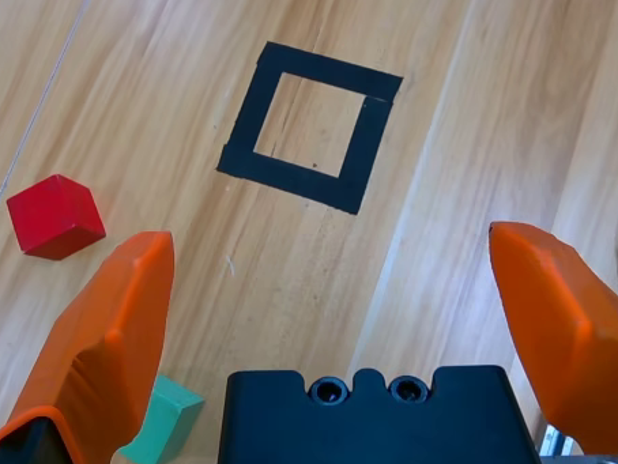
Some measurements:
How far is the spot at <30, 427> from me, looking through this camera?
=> Somewhere near 0.080 m.
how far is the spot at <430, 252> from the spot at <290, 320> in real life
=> My estimate is 0.100 m.
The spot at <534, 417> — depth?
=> The camera is 0.313 m from the spot at <534, 417>.
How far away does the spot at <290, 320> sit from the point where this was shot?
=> About 0.348 m.
